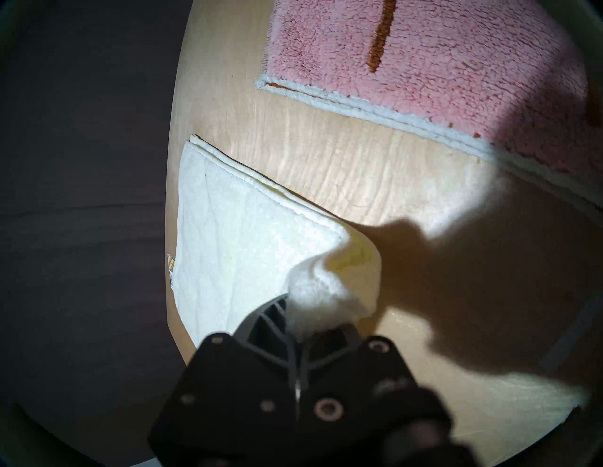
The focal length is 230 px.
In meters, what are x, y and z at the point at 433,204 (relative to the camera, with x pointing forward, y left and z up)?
(0.103, -0.063, 0.013)

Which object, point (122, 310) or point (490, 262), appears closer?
point (490, 262)

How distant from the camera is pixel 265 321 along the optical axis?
90 millimetres

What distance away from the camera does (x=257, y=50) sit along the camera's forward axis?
17.6 cm

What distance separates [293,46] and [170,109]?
863 mm

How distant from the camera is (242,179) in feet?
0.667

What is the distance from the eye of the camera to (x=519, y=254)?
0.260 feet

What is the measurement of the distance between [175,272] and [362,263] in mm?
365

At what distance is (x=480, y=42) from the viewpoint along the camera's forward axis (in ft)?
0.220

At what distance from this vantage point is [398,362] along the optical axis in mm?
65

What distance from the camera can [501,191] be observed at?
0.082 metres

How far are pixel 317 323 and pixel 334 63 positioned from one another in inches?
5.20

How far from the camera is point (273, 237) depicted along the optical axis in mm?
174

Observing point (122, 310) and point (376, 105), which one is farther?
point (122, 310)

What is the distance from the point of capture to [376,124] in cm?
11.7

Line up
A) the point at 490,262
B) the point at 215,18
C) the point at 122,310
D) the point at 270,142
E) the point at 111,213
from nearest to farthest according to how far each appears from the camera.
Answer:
the point at 490,262 → the point at 270,142 → the point at 215,18 → the point at 111,213 → the point at 122,310

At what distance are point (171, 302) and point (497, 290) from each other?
0.572m

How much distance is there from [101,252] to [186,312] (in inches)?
31.01

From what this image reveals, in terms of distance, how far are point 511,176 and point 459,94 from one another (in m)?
0.039

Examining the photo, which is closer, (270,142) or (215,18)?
(270,142)

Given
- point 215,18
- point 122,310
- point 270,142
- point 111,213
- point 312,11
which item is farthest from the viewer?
point 122,310

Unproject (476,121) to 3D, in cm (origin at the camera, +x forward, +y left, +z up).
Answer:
(7.6, -6.8, 4.2)

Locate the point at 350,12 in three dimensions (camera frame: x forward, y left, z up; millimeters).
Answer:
(103, -28, 119)
